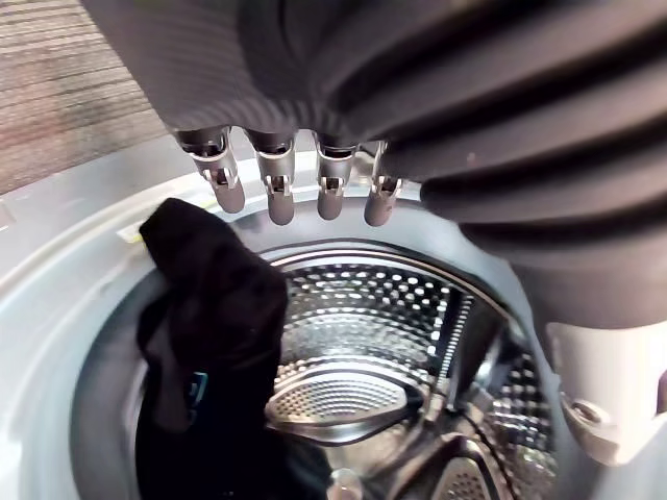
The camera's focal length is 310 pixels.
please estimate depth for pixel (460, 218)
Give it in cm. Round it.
Depth: 7 cm.
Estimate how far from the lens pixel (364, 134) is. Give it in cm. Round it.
Looks like 7 cm.
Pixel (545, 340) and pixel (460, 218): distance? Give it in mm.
About 48 mm.
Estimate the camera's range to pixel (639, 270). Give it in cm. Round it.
Estimated at 6 cm.
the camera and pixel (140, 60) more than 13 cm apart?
no
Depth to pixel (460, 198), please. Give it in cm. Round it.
7 cm.
